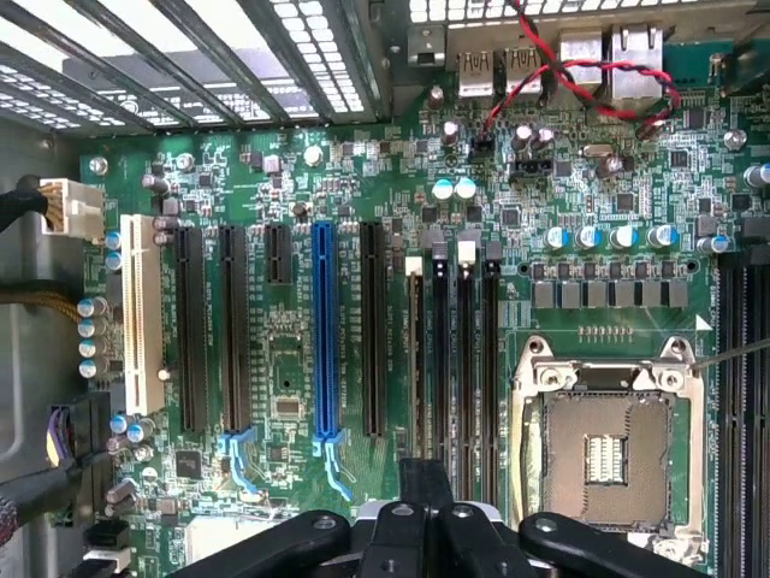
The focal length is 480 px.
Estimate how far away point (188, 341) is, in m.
0.204
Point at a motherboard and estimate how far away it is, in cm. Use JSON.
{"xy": [343, 301], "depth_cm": 20.7}
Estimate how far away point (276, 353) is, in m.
0.211
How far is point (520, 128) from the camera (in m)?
0.184
